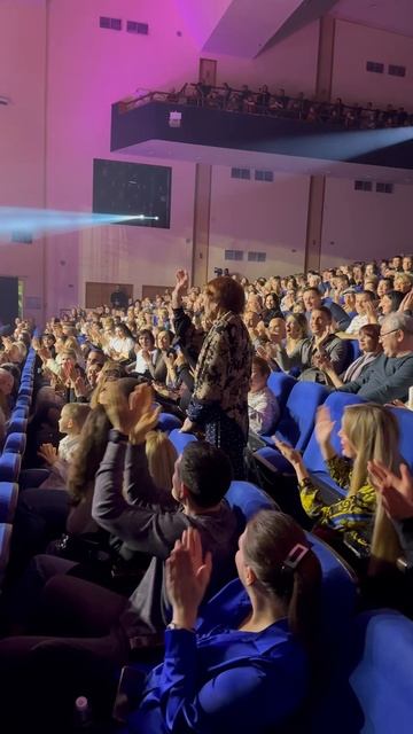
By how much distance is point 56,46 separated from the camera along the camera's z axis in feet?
31.7

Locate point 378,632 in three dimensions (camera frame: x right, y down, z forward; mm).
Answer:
(185, 286, 660)

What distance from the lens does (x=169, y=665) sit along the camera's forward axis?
78cm

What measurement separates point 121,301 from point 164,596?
9.31m

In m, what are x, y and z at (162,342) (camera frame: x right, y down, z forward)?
(-0.24, -0.13, 3.27)

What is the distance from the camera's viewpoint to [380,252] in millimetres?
11156

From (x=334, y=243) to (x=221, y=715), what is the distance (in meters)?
10.7

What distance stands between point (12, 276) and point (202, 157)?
11.9 ft

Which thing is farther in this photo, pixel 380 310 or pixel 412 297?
pixel 380 310

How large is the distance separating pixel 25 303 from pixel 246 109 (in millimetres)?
4603

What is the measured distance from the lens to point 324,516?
120 cm

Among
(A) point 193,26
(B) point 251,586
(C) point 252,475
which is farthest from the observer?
(A) point 193,26

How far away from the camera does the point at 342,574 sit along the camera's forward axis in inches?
30.5

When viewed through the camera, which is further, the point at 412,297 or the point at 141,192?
the point at 141,192

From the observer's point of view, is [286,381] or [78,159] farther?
[78,159]

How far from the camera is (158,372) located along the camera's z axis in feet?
11.2

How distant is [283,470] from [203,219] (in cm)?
944

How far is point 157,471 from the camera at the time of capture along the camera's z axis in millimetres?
1334

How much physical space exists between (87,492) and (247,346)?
54 centimetres

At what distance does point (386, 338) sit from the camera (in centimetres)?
200

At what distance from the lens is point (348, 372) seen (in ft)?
8.06

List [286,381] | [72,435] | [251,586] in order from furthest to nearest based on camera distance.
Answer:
[286,381] > [72,435] > [251,586]

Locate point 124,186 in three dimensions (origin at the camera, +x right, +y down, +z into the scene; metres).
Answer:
(-1.34, -2.95, 10.01)
